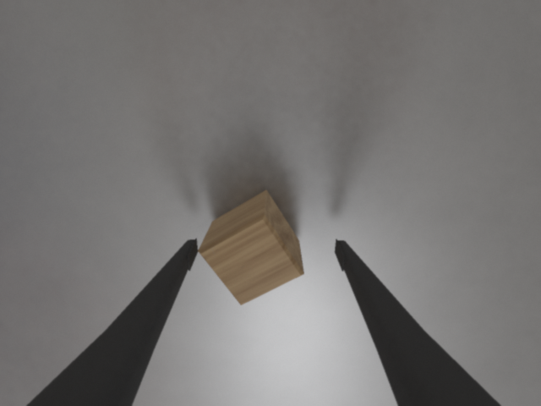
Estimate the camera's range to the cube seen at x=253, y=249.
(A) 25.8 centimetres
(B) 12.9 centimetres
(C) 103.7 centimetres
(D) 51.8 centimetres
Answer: (B) 12.9 centimetres
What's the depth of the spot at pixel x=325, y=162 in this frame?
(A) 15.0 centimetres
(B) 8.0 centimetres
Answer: (A) 15.0 centimetres
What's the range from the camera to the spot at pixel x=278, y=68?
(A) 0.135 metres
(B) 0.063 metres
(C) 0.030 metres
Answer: (A) 0.135 metres
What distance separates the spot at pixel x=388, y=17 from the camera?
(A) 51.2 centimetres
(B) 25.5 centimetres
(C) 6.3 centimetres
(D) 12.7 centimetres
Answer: (D) 12.7 centimetres
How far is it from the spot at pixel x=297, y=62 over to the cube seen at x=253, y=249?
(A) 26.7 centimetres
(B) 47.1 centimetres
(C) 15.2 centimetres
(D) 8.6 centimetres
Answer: (D) 8.6 centimetres
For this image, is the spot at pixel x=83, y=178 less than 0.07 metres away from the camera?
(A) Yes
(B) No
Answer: (B) No
